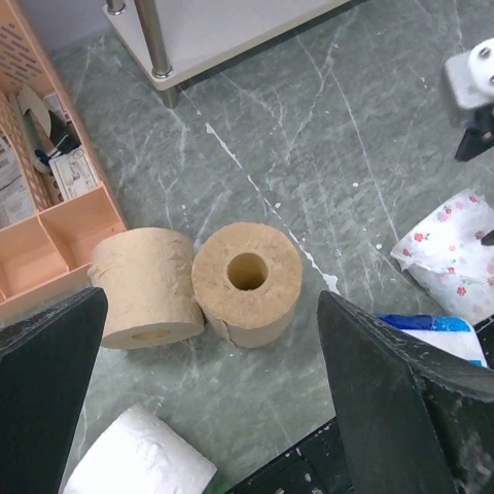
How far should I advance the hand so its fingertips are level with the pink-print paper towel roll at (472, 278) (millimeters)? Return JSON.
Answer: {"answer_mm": 159}
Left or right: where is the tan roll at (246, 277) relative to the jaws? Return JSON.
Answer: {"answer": "right"}
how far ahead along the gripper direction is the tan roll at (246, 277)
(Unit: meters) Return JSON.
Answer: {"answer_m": 0.180}
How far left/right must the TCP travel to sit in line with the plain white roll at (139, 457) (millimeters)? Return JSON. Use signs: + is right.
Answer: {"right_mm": -78}
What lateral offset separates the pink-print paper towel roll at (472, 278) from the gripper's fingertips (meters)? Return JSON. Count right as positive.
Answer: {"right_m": 0.245}
